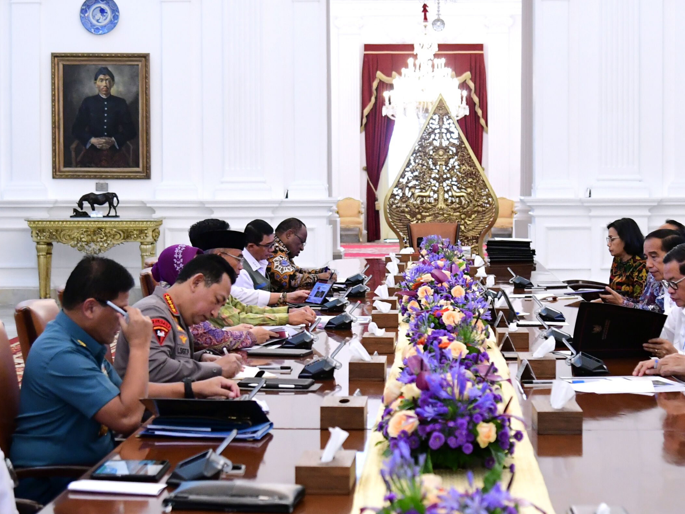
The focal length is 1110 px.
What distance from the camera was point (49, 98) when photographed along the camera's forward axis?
37.6 ft

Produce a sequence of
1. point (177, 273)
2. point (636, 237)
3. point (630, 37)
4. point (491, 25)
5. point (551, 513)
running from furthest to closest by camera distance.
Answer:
point (491, 25) > point (630, 37) > point (636, 237) > point (177, 273) > point (551, 513)

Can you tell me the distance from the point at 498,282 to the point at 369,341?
10.7 ft

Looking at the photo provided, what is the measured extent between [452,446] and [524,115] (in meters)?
9.89

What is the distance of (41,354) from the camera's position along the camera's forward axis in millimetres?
3169

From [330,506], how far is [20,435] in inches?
54.1

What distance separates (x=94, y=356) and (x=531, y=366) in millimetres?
1430

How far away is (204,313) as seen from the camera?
4004mm

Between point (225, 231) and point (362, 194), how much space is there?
14060 millimetres

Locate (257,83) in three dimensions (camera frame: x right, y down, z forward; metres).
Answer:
(-0.86, -1.76, 11.31)

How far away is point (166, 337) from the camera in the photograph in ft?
12.7

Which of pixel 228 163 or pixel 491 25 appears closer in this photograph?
pixel 228 163

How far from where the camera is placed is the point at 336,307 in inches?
230

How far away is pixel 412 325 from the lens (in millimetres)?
3881

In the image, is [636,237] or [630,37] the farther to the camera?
[630,37]

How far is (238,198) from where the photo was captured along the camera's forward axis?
11.2 metres

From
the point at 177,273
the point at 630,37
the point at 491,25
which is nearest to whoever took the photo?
the point at 177,273

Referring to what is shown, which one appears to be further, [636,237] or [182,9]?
[182,9]

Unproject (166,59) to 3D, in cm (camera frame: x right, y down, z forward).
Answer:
(-180, -202, 1141)

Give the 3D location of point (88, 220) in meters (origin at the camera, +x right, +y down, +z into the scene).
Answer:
(-2.48, -0.36, 10.90)

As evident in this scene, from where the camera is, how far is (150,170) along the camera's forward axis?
37.5 ft

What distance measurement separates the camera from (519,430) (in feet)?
8.19

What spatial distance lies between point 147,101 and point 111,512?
9.51 metres
